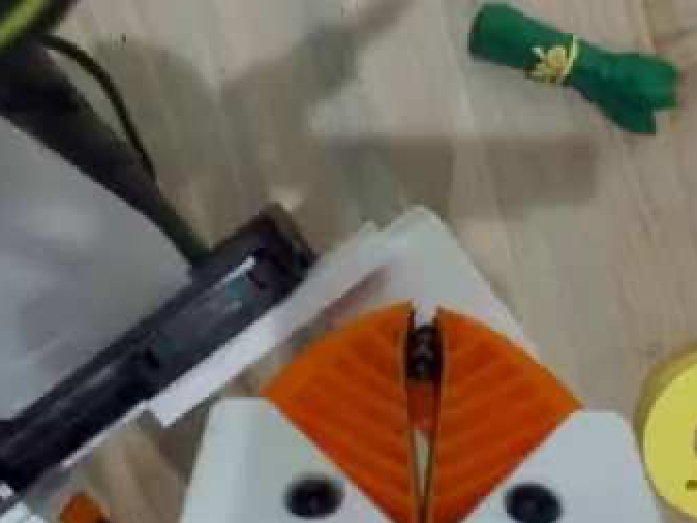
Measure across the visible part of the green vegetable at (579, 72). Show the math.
True size: about 10.0 cm
Endpoints: (470, 34), (675, 105)
Size in pixels = sqrt((675 - 470)^2 + (105 - 34)^2) = 217 px
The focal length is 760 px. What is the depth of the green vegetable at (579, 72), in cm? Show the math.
Depth = focal length * true size / size in pixels = 760 * 10.0 / 217 = 35.0 cm
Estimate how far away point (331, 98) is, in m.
0.361
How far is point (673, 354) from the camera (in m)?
0.390
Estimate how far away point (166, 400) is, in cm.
18.4
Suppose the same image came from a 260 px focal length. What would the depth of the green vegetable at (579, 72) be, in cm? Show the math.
Depth = focal length * true size / size in pixels = 260 * 10.0 / 217 = 12.0 cm
